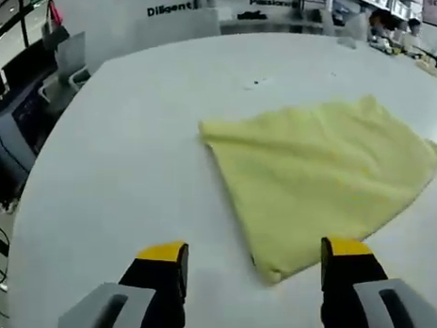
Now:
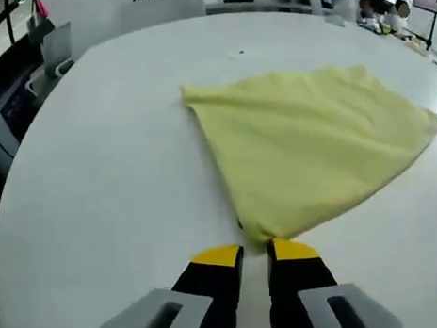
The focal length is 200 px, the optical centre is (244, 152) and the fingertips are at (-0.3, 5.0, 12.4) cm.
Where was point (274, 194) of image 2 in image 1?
[285, 237]
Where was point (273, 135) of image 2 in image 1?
[288, 180]
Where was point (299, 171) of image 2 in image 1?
[309, 215]
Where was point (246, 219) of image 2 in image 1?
[259, 257]
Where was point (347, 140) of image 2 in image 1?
[355, 184]
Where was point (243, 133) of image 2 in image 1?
[260, 177]
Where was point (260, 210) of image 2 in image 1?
[272, 250]
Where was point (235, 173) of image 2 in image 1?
[252, 218]
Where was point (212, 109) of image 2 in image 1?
[230, 149]
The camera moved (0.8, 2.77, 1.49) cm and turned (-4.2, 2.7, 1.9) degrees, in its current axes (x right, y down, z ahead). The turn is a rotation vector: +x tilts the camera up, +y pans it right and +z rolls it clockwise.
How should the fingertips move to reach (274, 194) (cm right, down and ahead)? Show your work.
Same point in image 1: (285, 237)
Lens distortion: too large to triangulate
Depth ≈ 14.8 cm
Right of the camera = (x − centre x) × depth ÷ focal length = (274 − 244) × 14.8 ÷ 200 = 2.2 cm
Down from the camera = (y − centre y) × depth ÷ focal length = (194 − 152) × 14.8 ÷ 200 = 3.1 cm
Offset = (right, down, depth) − fingertips = (2.2, 3.1, 14.8) − (-0.3, 5.0, 12.4) = (2.5, -1.9, 2.4) cm
Would the fingertips close on that exact spot? no
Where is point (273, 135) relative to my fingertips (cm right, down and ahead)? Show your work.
Same point in image 1: (288, 180)
Lens distortion: small
With the camera's turn undone = (288, 180) rotated by (4.2, -2.7, -1.9) degrees = (279, 164)
Parallax in y = 164 − 135 = 29 px
Pixels from centre = 164 − 152 = 12 px
Depth = (focal length × move down − pixels from centre × move ahead) ÷ parallax = (200 × 2.77 − 12 × 1.49) ÷ 29 = (554 − 17.88) ÷ 29 = 536.12 ÷ 29 = 18.5 cm
Right of the camera = (x − centre x) × depth ÷ focal length = (273 − 244) × 18.5 ÷ 200 = 2.7 cm
Down from the camera = (y − centre y) × depth ÷ focal length = (135 − 152) × 18.5 ÷ 200 = -1.6 cm
Offset = (right, down, depth) − fingertips = (2.7, -1.6, 18.5) − (-0.3, 5.0, 12.4) = (3.0, -6.6, 6.1) cm
Would the fingertips close on that exact spot? no
